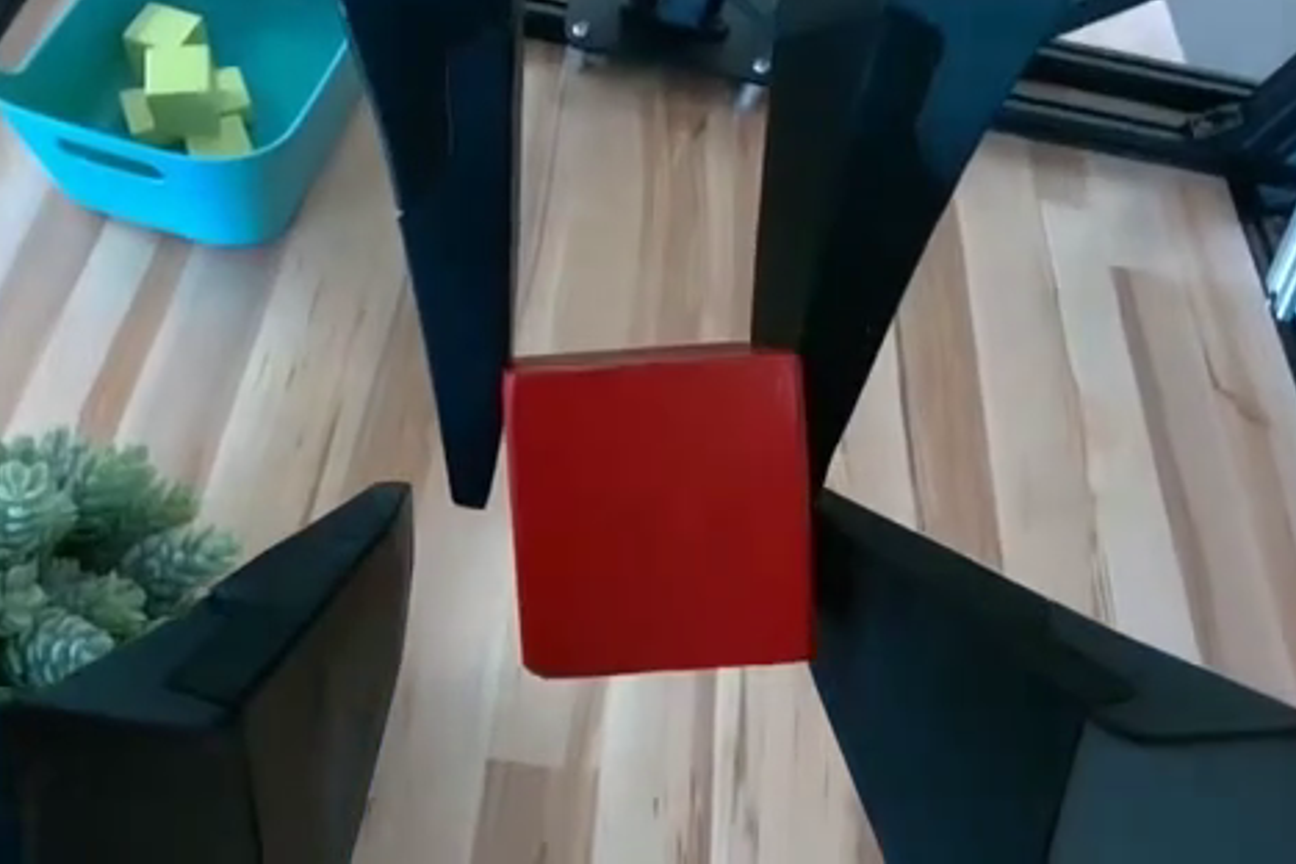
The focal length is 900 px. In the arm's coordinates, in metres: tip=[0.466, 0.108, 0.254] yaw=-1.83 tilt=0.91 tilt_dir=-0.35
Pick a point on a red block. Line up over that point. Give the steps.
Red block: at (654, 436)
Where the gripper would land: (617, 530)
Error right in the picture ≈ -0.001 m
Error up in the picture ≈ 0.001 m
Picture right, in the arm's axes = (cos(yaw), sin(yaw)) = (cos(-1.83), sin(-1.83)) = (-0.256, -0.967)
Picture up, in the arm's axes = (-sin(yaw), cos(yaw)) = (0.967, -0.256)
Move = error right × picture right + error up × picture up = -0.001 × (-0.256, -0.967) + 0.001 × (0.967, -0.256) = (0.001, 0.001) m
Goal = tip + move = (0.466, 0.108) + (0.001, 0.001) = (0.467, 0.109) m
Distance to move = √(0.001² + 0.001²) = 0.001 m
Already lined up (within 0.02 m)? 0.001 < 0.02, so yes
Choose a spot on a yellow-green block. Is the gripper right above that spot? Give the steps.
Yellow-green block: at (181, 70)
Where the gripper would land: (617, 530)
Error right in the picture ≈ -0.164 m
Error up in the picture ≈ 0.320 m
Picture right, in the arm's axes = (cos(yaw), sin(yaw)) = (cos(-1.83), sin(-1.83)) = (-0.256, -0.967)
Picture up, in the arm's axes = (-sin(yaw), cos(yaw)) = (0.967, -0.256)
Move = error right × picture right + error up × picture up = -0.164 × (-0.256, -0.967) + 0.320 × (0.967, -0.256) = (0.351, 0.077) m
Goal = tip + move = (0.466, 0.108) + (0.351, 0.077) = (0.817, 0.185) m
Distance to move = √(0.351² + 0.077²) = 0.359 m
Lined up (within 0.02 m)? 0.359 ≥ 0.02, so no
